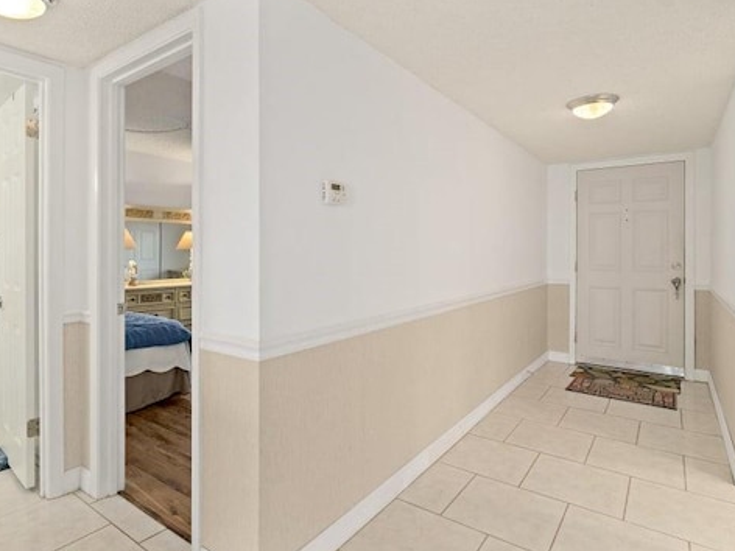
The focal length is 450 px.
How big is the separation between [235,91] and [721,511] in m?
2.90

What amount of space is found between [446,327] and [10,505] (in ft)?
8.05

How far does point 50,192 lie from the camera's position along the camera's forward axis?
222cm

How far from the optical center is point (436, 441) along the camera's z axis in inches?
107

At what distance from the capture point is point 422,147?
8.32 ft

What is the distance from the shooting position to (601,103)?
2.76 m

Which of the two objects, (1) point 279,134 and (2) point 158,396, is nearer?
(1) point 279,134

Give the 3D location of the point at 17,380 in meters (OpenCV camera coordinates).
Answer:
(-1.90, 0.57, 2.46)

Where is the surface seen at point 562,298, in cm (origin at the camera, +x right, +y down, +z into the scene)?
(220, 25, 506)

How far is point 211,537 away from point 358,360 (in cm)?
89

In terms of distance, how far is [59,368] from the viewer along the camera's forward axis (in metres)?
2.31

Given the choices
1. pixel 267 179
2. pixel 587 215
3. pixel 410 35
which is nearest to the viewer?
pixel 267 179

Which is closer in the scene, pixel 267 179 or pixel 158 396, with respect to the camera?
pixel 267 179

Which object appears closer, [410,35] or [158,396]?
[410,35]

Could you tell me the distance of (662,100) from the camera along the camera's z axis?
2.87 meters

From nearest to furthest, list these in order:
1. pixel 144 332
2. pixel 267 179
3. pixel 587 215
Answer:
pixel 267 179 < pixel 144 332 < pixel 587 215

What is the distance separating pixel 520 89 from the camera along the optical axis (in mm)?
2679

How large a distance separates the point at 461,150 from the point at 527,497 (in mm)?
2099

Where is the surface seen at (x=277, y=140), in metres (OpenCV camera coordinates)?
(-0.33, -0.49, 1.62)

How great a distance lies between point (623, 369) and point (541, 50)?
3.80 meters

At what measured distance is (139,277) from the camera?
22.2ft

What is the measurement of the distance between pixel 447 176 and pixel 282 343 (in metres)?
1.67

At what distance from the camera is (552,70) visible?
2.39m
